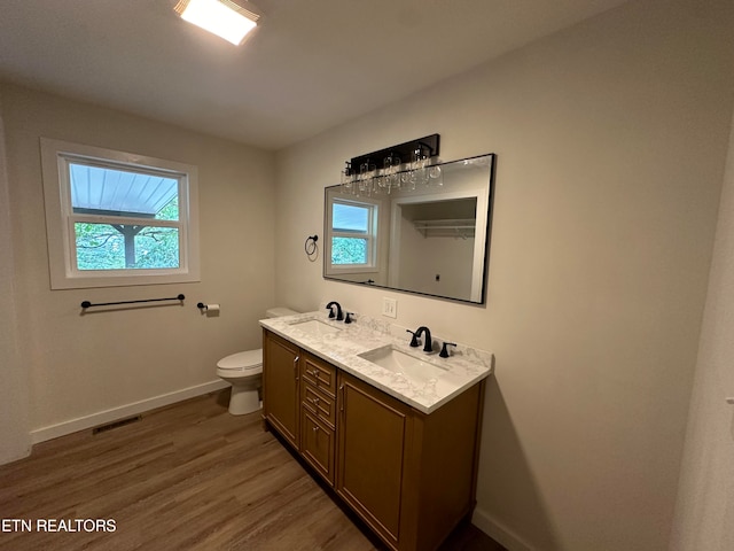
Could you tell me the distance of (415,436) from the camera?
1199 millimetres

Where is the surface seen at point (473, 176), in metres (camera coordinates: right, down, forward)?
(0.58, -0.54, 1.58)

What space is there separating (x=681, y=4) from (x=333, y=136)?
1995 millimetres

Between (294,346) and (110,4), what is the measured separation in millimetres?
1840

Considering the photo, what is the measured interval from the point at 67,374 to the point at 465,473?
288 centimetres

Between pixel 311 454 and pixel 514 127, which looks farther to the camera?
pixel 311 454

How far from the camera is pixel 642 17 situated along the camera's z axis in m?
1.07

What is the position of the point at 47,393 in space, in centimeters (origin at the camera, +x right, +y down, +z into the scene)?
(-235, 86, 214)

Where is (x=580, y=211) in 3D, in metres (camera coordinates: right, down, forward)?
(0.91, -0.27, 1.23)

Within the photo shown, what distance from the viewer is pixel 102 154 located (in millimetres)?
2199

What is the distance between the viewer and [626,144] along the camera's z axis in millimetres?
1121

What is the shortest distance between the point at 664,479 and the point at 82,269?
11.8ft

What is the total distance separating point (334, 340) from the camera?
6.20 feet

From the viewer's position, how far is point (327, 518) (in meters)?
1.61

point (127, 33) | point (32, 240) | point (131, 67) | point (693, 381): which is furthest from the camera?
point (32, 240)

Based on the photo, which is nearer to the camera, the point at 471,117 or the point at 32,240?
the point at 471,117

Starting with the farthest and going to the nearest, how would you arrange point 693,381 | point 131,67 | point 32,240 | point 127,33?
point 32,240
point 131,67
point 127,33
point 693,381

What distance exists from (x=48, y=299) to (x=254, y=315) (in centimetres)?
153

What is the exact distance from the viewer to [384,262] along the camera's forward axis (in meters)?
2.08

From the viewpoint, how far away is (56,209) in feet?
6.77

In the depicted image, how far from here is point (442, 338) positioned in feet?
5.71

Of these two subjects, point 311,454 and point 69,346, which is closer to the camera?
point 311,454

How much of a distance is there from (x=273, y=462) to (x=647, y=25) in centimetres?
293
